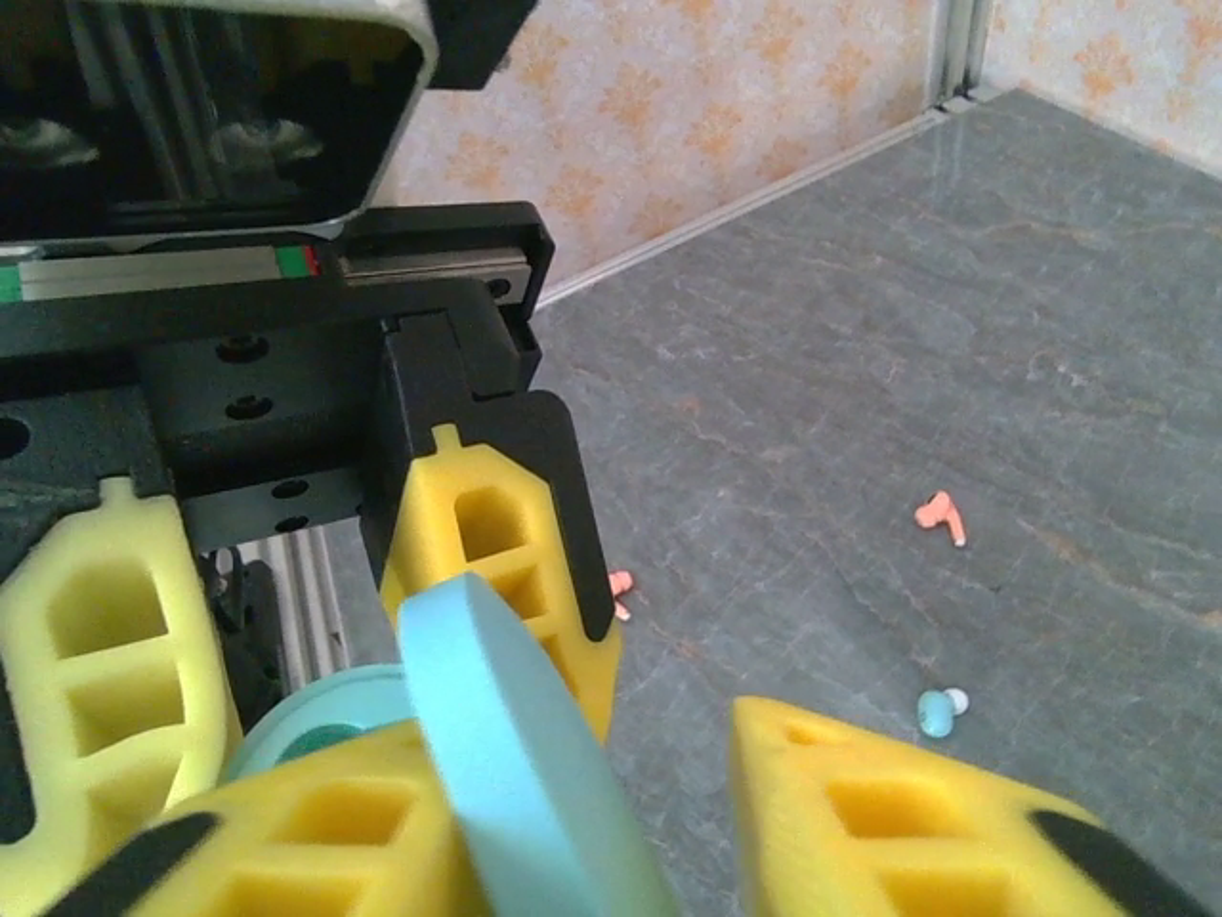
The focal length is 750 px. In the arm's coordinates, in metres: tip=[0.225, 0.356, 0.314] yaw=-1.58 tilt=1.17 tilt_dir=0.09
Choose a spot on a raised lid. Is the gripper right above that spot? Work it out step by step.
Raised lid: pixel (512, 763)
Where the gripper would land: (621, 733)
Error right in the picture ≈ -0.003 m
Error up in the picture ≈ -0.013 m
Picture right, in the arm's axes = (cos(yaw), sin(yaw)) = (cos(-1.58), sin(-1.58)) = (-0.009, -1.000)
Picture up, in the arm's axes = (-sin(yaw), cos(yaw)) = (1.000, -0.009)
Move = error right · picture right + error up · picture up = -0.003 · (-0.009, -1.000) + (-0.013) · (1.000, -0.009) = (-0.013, 0.003) m
Target = tip + move = (0.225, 0.356) + (-0.013, 0.003) = (0.212, 0.359) m
Length of the move = √((-0.013)² + 0.003²) = 0.013 m
Lined up (within 0.02 m)? 0.013 < 0.02, so yes
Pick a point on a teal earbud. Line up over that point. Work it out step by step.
Teal earbud: pixel (938, 709)
Where the gripper would land: (621, 733)
Error right in the picture ≈ 0.093 m
Error up in the picture ≈ 0.102 m
Picture right, in the arm's axes = (cos(yaw), sin(yaw)) = (cos(-1.58), sin(-1.58)) = (-0.009, -1.000)
Picture up, in the arm's axes = (-sin(yaw), cos(yaw)) = (1.000, -0.009)
Move = error right · picture right + error up · picture up = 0.093 · (-0.009, -1.000) + 0.102 · (1.000, -0.009) = (0.101, -0.094) m
Target = tip + move = (0.225, 0.356) + (0.101, -0.094) = (0.326, 0.262) m
Length of the move = √(0.101² + (-0.094)²) = 0.138 m
Lined up before moving (within 0.02 m)? 0.138 ≥ 0.02, so no
